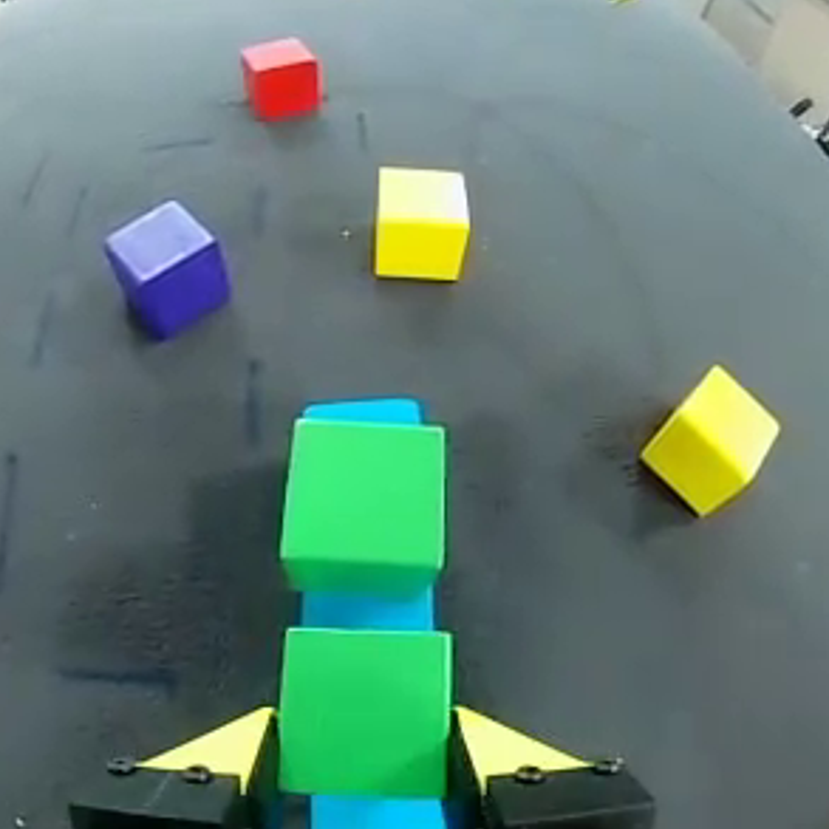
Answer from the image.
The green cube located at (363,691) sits 10 centimeters from the camera.
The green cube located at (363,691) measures 3 centimeters across.
